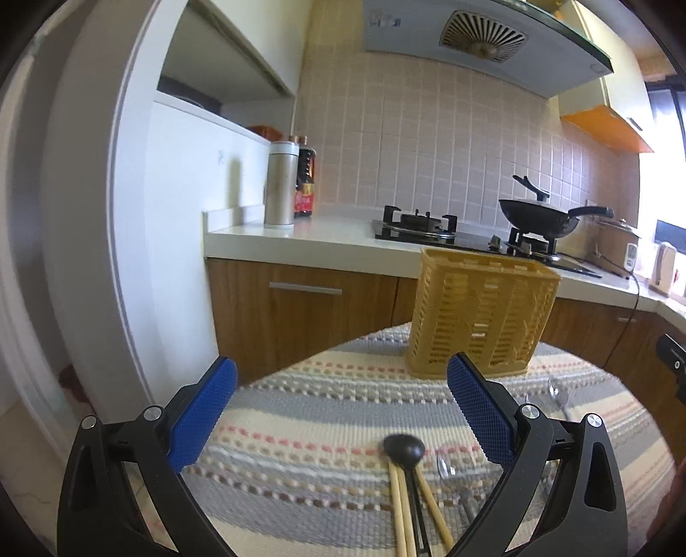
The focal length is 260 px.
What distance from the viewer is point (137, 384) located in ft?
0.982

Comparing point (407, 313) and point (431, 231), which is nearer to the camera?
point (407, 313)

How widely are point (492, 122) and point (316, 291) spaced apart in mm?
1034

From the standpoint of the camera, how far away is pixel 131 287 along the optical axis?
0.285m

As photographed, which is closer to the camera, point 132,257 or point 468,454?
point 468,454

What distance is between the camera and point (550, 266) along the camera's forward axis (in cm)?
52.0

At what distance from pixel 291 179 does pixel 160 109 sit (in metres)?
0.332

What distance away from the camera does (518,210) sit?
2.196 ft

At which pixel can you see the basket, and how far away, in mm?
(480, 317), 262 mm

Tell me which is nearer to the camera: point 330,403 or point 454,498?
point 454,498

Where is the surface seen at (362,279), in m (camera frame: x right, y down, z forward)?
(0.035, 0.002, 0.484)

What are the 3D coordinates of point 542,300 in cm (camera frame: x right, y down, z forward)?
(24.1, 2.5, 25.2)

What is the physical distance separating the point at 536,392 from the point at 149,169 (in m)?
0.622

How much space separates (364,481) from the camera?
0.166m

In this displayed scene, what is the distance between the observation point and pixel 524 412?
5.8cm

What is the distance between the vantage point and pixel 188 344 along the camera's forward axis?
0.448 m

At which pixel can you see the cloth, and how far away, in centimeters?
(308, 411), 24.0 centimeters

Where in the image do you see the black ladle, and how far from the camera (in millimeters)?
(403, 446), 188 millimeters

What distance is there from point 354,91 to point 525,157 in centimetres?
79.1

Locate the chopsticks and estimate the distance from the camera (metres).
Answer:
(400, 506), 0.140 metres

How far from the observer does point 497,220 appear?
0.970 meters
